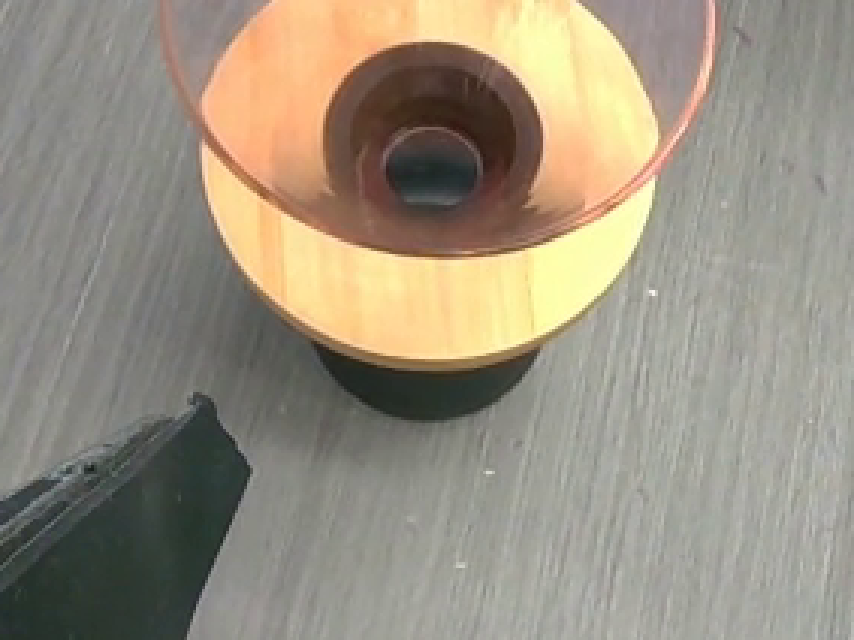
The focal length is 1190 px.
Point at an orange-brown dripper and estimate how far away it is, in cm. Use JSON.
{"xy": [439, 25], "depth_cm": 32.4}
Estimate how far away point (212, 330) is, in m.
0.433
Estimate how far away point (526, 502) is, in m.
0.429
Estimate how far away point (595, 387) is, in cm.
44.7
